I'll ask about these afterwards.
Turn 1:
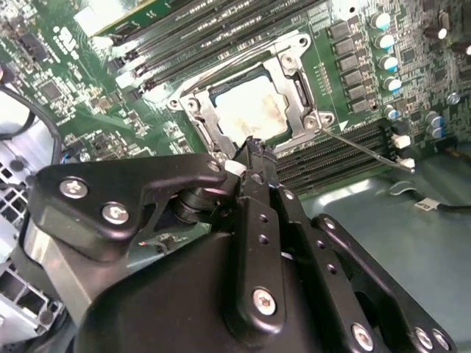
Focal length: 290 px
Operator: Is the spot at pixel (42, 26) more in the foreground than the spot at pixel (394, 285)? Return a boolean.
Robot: false
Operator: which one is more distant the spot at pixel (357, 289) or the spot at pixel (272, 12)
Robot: The farther one is the spot at pixel (272, 12).
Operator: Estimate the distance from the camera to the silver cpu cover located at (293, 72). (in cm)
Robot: Roughly 18.9 cm.
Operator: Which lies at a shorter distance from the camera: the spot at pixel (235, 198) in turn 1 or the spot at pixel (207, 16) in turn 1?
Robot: That's the spot at pixel (235, 198) in turn 1.
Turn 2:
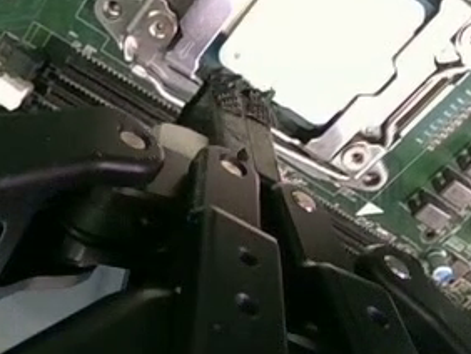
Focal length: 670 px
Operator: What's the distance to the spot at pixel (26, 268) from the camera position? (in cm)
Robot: 10.2 cm or so.
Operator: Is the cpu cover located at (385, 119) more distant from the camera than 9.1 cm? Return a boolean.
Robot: true
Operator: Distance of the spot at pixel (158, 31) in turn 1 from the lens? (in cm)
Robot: Maybe 17.7 cm.
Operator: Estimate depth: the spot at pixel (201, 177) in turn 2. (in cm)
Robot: 11.3 cm, roughly.
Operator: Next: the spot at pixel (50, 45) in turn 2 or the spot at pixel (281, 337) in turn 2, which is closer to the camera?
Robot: I'd say the spot at pixel (281, 337) in turn 2.
